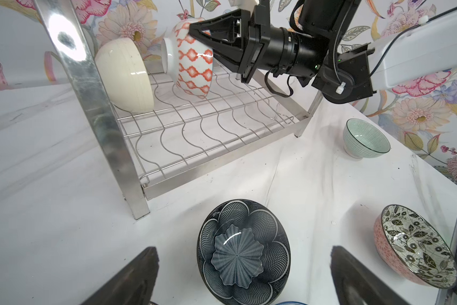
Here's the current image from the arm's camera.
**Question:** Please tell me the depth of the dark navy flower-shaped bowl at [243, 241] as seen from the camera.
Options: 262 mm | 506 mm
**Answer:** 262 mm

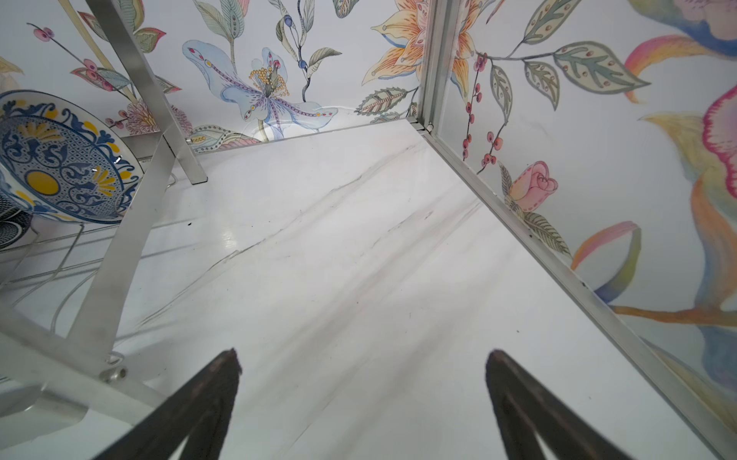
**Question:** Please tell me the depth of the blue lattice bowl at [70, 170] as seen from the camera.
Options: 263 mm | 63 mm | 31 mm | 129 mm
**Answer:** 263 mm

